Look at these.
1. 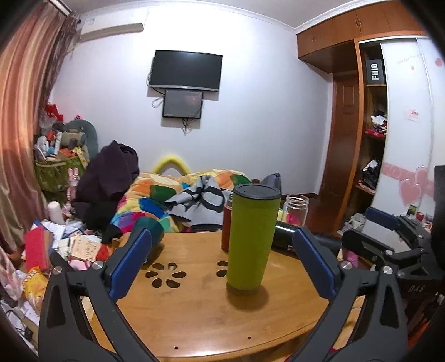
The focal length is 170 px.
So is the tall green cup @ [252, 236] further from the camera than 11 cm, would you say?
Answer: yep
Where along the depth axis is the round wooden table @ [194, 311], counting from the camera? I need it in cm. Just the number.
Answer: 20.2
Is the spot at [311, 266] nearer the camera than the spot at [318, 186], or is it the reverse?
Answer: spot at [311, 266]
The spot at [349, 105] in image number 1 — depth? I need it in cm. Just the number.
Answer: 172.6
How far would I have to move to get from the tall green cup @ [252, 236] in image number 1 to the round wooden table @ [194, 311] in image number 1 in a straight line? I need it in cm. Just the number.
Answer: 15.1
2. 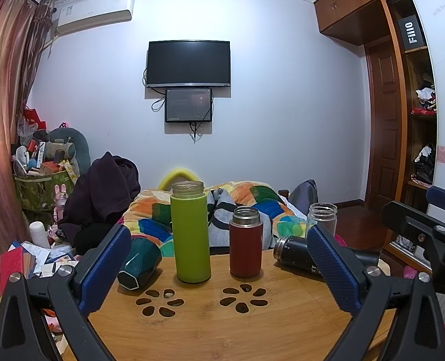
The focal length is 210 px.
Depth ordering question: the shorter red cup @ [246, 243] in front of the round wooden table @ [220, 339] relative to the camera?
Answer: nope
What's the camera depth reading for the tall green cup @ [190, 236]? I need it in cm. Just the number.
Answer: 34.2
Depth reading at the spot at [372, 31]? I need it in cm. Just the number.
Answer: 141.1
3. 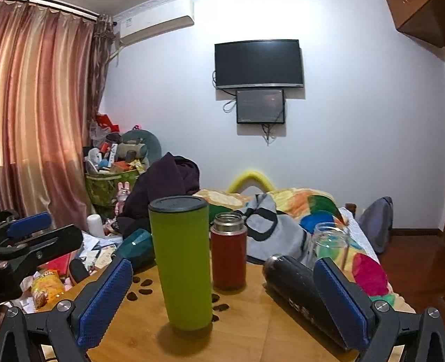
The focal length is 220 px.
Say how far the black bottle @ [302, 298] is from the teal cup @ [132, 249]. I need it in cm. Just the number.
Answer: 32.2
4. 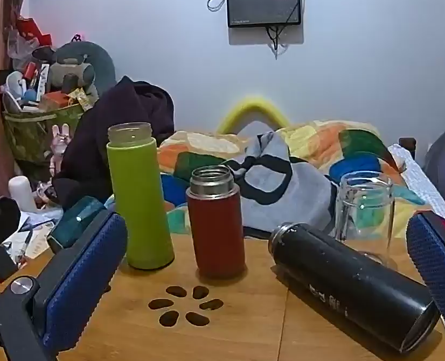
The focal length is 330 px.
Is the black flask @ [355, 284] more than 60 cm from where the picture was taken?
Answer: nope
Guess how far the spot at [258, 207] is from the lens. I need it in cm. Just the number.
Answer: 63.0
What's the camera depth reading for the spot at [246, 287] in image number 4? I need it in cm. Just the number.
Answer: 37.5
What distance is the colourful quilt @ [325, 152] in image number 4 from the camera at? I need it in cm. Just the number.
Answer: 99.6
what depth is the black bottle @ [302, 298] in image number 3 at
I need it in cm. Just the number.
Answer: 25.2
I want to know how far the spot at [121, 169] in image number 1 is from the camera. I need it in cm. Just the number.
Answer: 86.9
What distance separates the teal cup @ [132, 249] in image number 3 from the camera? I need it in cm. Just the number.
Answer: 38.8
